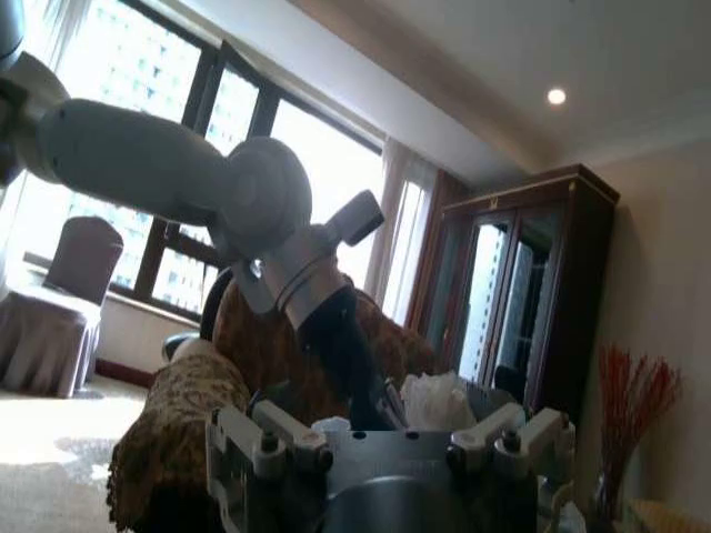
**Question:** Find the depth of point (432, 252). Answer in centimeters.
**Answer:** I'd estimate 385.3 centimeters.

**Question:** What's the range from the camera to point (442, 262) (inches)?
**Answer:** Somewhere near 143.1 inches.

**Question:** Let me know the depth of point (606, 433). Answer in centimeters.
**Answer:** Looks like 204.5 centimeters.

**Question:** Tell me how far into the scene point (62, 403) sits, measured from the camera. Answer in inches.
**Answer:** The depth is 89.2 inches.

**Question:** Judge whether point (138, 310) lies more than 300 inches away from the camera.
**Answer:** No.

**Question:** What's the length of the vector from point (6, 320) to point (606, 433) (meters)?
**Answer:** Approximately 3.590 meters.

